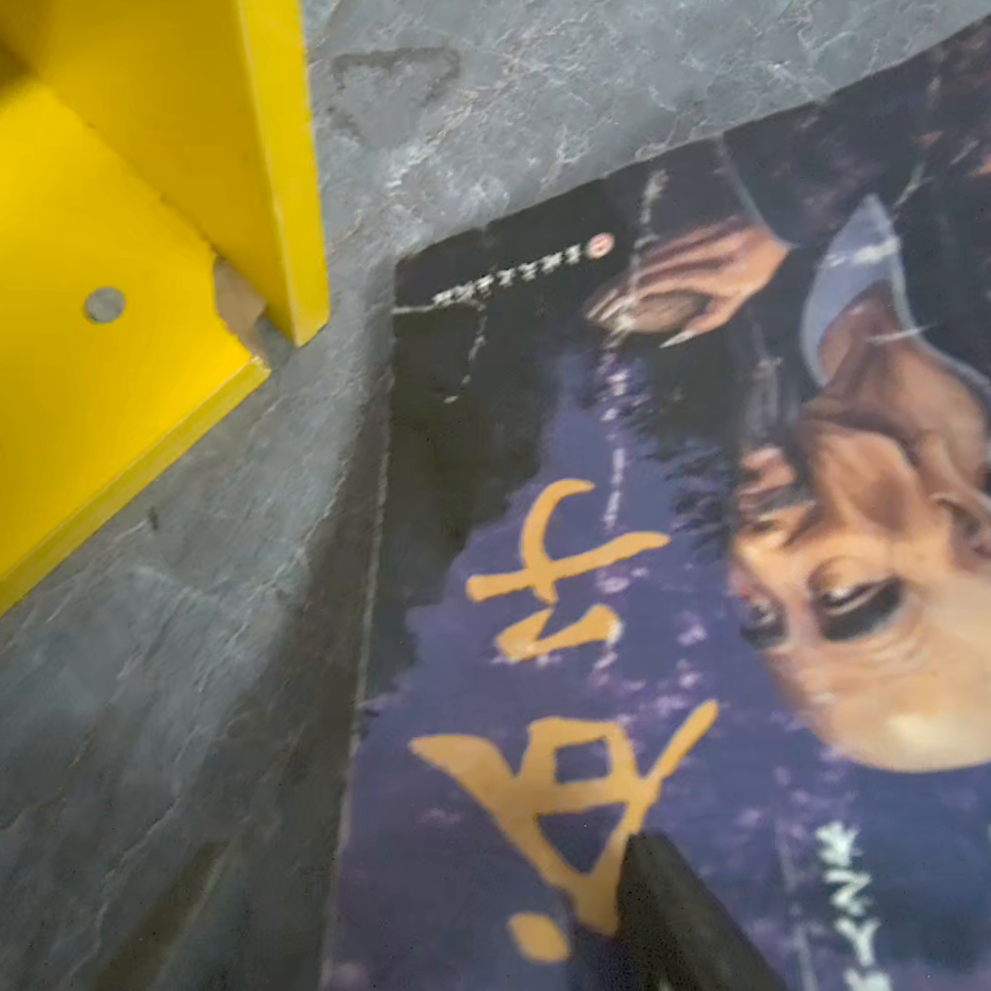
from the fingertips, is the book @ (823, 596) under 0.04 metres away
True or false?
Answer:
False.
